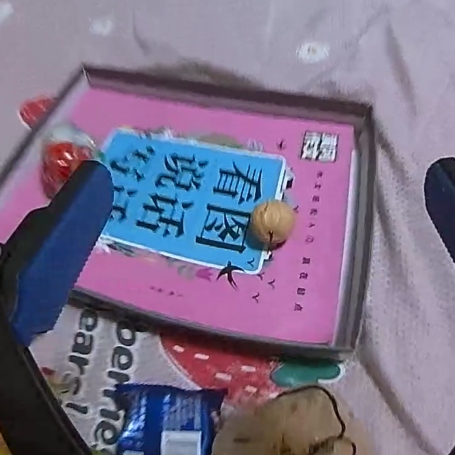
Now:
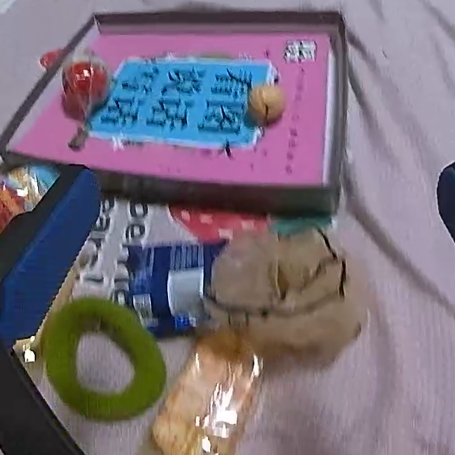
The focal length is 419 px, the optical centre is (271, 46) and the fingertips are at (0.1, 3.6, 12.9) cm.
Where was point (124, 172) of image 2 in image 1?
[107, 292]
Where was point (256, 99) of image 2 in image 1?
[259, 222]
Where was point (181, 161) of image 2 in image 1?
[175, 282]
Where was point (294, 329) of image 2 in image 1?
out of view
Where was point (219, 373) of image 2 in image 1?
out of view
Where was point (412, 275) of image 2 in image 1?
[423, 448]
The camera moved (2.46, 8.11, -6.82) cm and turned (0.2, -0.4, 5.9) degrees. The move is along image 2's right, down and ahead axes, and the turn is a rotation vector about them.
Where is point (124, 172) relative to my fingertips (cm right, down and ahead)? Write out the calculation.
Same point in image 1: (107, 292)
Lens distortion: too large to triangulate
Estimated depth ≈ 28.6 cm
Right of the camera ≈ -10.9 cm
Down from the camera ≈ 9.3 cm
Offset = (right, down, depth) − fingertips = (-10.9, 9.3, 28.6) − (0.1, 3.6, 12.9) = (-11.0, 5.7, 15.7) cm
If I closed now, would that point be between the fingertips? no
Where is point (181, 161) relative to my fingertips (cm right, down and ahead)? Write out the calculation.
Same point in image 1: (175, 282)
Lens distortion: too large to triangulate
Estimated depth ≈ 32.8 cm
Right of the camera ≈ -7.4 cm
Down from the camera ≈ 9.4 cm
Offset = (right, down, depth) − fingertips = (-7.4, 9.4, 32.8) − (0.1, 3.6, 12.9) = (-7.5, 5.8, 19.9) cm
If I closed now, would that point be between the fingertips? no
